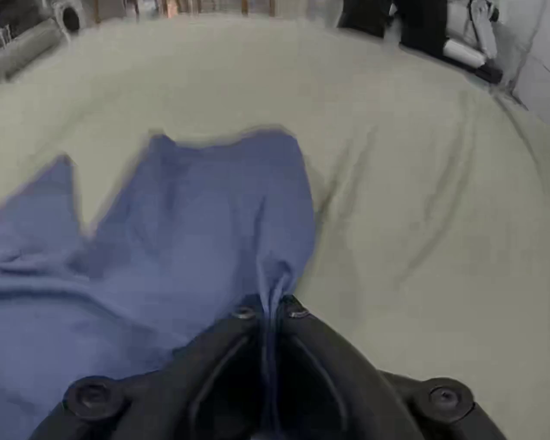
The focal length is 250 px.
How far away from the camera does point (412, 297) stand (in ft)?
0.51

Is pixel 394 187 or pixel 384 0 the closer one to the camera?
pixel 394 187

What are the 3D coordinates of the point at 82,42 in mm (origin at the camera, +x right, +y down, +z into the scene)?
(-744, -659, 572)

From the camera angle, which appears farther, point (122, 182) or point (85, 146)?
point (85, 146)

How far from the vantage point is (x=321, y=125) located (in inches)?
9.89

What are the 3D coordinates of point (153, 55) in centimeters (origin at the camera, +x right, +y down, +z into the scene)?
(-24.7, -32.5, 37.9)

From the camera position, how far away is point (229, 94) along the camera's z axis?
0.28 meters

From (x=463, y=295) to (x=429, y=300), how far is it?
0.04m

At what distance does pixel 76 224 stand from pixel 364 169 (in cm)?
25.5

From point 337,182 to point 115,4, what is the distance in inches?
117.38

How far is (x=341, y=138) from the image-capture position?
24.0 centimetres

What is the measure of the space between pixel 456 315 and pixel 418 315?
0.121ft

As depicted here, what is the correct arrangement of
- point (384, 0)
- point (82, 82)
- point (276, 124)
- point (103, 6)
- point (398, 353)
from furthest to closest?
point (103, 6), point (384, 0), point (82, 82), point (276, 124), point (398, 353)

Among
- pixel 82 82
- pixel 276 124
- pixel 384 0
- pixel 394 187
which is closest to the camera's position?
pixel 394 187

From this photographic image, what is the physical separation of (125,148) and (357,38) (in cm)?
58.9

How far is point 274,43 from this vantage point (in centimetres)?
40.7

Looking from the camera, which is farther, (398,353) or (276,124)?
(276,124)

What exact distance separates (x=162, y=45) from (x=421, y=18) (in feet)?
2.52

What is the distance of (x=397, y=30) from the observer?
568mm

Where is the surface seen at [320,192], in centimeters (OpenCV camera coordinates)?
(3.8, -2.2, 20.1)

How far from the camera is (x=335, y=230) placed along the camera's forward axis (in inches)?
7.19

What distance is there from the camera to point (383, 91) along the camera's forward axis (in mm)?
312

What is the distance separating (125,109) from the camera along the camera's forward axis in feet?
0.87
